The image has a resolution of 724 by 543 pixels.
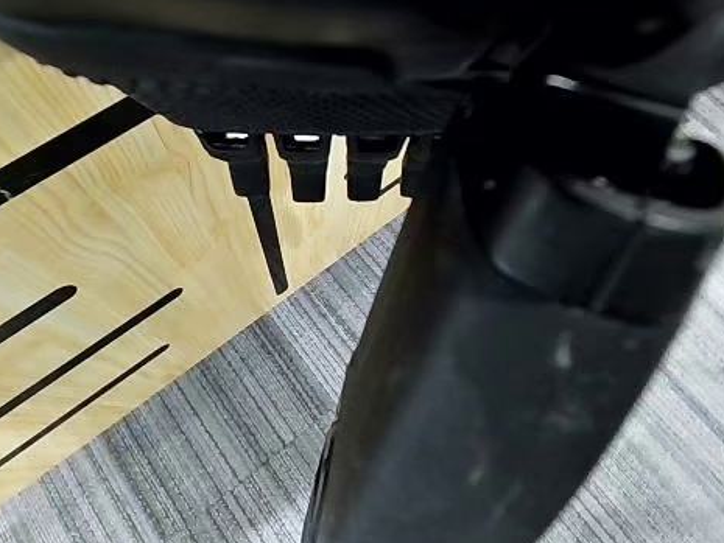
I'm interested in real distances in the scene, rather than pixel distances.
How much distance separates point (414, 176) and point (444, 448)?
0.10m

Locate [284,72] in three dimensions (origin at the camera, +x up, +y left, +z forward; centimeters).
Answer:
(2.4, 0.9, 5.5)

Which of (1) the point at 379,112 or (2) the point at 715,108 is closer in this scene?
(1) the point at 379,112

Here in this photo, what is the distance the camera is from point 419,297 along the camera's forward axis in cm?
5.3

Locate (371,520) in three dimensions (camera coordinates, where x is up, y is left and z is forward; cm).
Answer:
(-3.5, -0.1, 6.8)

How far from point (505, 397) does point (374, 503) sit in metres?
0.03

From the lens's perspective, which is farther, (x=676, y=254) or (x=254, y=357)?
(x=254, y=357)

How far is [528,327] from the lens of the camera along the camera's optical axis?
0.05 m

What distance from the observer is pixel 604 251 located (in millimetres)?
44

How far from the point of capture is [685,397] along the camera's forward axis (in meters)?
0.62

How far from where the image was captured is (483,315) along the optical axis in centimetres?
4.9

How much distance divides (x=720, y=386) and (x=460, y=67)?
73.7 cm

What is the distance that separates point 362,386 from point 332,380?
0.59m

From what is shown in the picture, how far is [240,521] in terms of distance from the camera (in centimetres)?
59.5

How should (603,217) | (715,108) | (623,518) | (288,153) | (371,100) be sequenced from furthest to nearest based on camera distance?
(715,108) > (623,518) > (288,153) > (371,100) > (603,217)

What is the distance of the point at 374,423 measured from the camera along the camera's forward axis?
6.1cm

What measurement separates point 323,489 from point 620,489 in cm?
63.5

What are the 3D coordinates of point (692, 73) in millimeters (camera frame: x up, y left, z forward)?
(22, -36, 53)

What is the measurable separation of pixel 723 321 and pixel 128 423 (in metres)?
0.80

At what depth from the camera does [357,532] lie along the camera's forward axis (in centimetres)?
7.1

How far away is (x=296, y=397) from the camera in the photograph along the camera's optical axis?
2.076 ft

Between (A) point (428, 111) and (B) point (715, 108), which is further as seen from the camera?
(B) point (715, 108)

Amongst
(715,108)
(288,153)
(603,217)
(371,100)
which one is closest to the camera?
(603,217)
